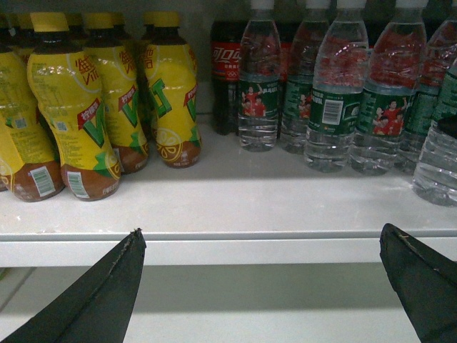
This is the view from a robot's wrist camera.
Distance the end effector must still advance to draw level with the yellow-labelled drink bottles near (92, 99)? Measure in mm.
~226 millimetres.
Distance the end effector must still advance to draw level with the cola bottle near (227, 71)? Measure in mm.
~410 millimetres.
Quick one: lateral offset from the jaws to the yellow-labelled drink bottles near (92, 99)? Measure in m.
Left: 0.158 metres.
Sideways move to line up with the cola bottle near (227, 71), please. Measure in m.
Left: 0.020 metres.
